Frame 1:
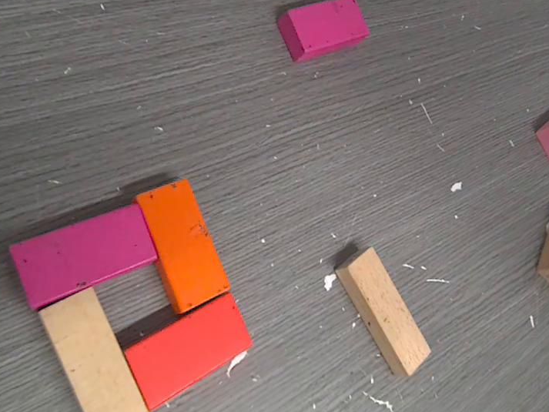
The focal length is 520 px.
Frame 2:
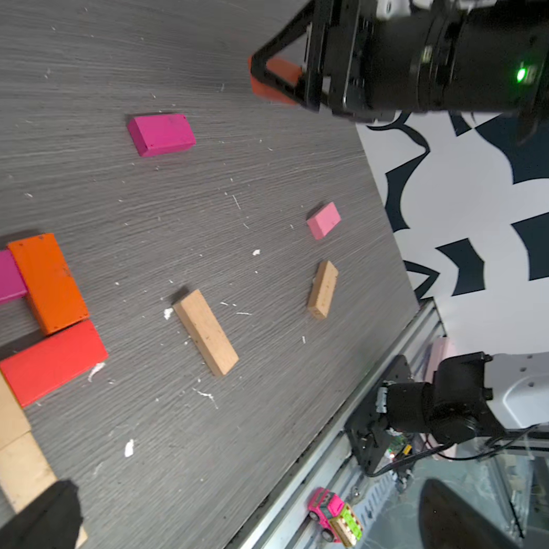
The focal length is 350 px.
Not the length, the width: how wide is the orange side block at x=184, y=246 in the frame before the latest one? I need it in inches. 1.1
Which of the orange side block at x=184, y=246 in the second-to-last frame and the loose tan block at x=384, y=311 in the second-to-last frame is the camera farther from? loose tan block
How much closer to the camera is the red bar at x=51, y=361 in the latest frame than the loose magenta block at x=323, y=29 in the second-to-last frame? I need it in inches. 4.5
